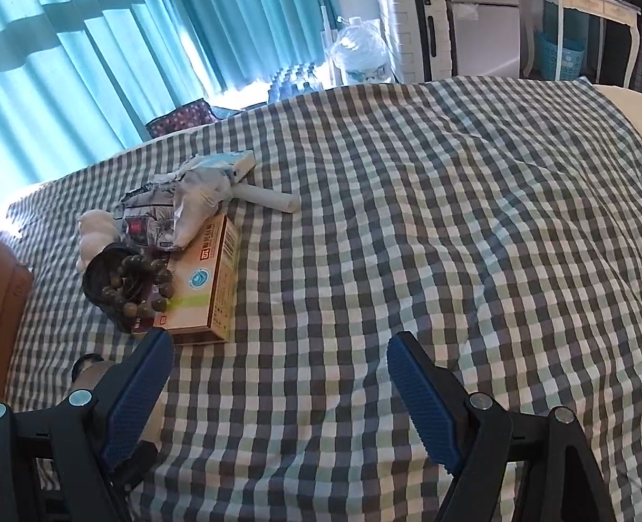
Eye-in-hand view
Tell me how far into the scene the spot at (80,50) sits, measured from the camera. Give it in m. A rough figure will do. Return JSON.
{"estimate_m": 0.75}

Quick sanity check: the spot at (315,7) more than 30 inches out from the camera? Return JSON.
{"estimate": true}

